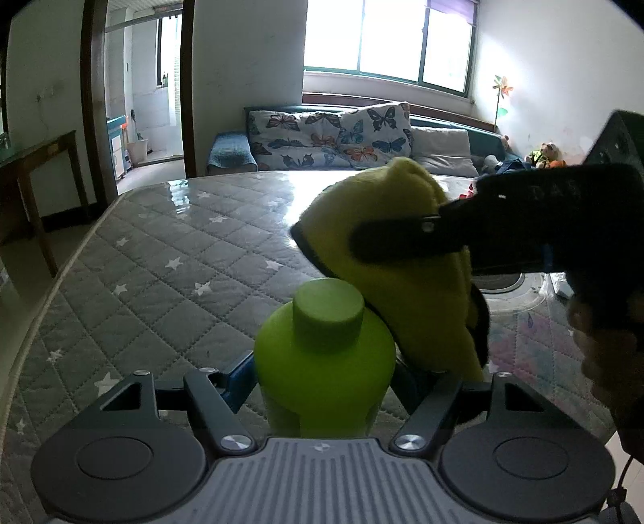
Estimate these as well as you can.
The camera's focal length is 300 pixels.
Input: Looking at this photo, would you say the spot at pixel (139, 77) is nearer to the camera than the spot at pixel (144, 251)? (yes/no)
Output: no
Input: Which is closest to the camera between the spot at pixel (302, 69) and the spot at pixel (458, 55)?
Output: spot at pixel (302, 69)
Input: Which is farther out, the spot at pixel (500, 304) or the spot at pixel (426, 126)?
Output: spot at pixel (426, 126)
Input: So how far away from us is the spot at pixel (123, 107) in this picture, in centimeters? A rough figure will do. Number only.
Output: 275
